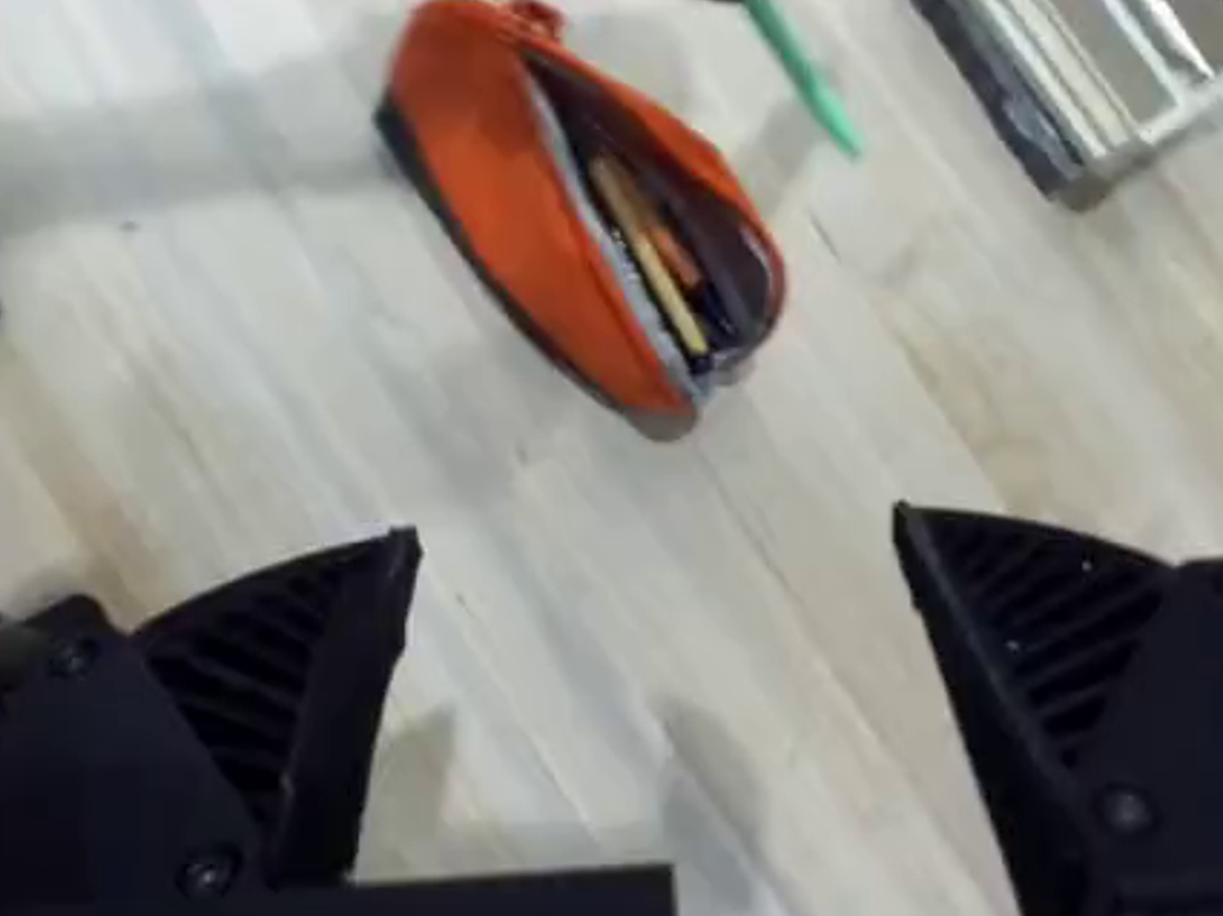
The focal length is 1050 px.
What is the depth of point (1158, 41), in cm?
62.9
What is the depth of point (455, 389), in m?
0.53
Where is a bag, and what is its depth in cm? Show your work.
Pixel: (592, 202)
Opposite edges: (409, 29), (740, 360)
Size in the image = sqrt((740 - 409)^2 + (360 - 29)^2) = 468 px
Physical size ≈ 22.9 cm
Distance from the camera = focal length * physical size / size in the image = 1050 * 22.9 / 468 = 51.4 cm
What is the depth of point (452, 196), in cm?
52.6
